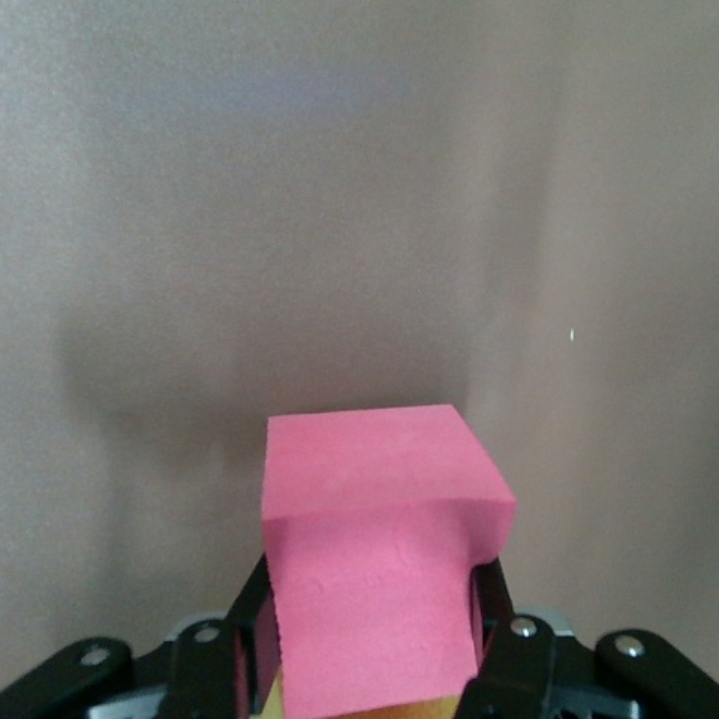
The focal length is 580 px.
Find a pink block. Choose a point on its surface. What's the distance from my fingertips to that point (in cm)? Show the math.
Where the fingertips would meet: pixel (380, 572), depth ≈ 16.4 cm
Pink block: pixel (387, 502), depth ≈ 12.7 cm
Ahead = object depth - fingertip depth = 12.7 - 16.4 = -3.7 cm
Right of the fingertips ≈ 0.4 cm
Down from the fingertips ≈ -2.9 cm
Total distance = √(ahead² + right² + down²) = √((-3.7)² + 0.4² + (-2.9)²) = 4.7 cm
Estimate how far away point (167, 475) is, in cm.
16.9
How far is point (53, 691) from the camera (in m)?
0.10
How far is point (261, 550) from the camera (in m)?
0.19
